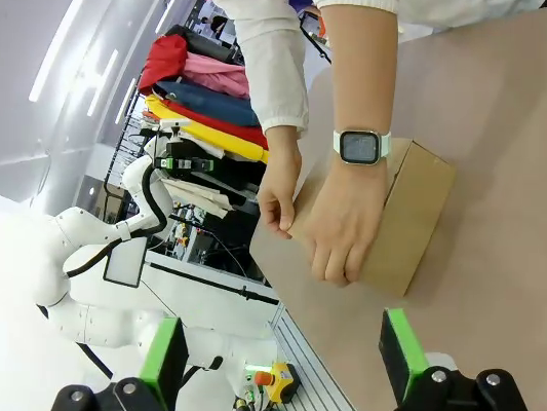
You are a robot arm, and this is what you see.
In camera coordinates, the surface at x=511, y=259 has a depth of 32.2 cm.
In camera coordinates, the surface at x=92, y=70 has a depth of 420.3 cm.
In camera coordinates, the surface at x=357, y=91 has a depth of 38.3 cm.
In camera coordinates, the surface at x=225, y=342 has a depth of 95.7 cm.
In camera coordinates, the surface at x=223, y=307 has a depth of 199.9 cm.
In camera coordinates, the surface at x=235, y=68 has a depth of 205.5 cm.
